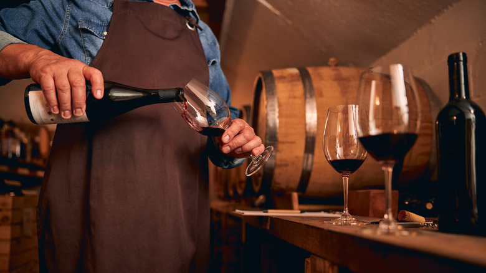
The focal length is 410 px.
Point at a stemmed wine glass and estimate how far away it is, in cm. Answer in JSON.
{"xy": [389, 124], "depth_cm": 52.5}
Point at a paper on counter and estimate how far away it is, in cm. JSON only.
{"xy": [286, 214], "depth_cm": 92.2}
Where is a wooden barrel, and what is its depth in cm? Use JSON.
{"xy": [304, 131], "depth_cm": 117.9}
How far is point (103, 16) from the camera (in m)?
0.90
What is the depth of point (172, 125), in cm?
90.7
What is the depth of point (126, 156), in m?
0.85
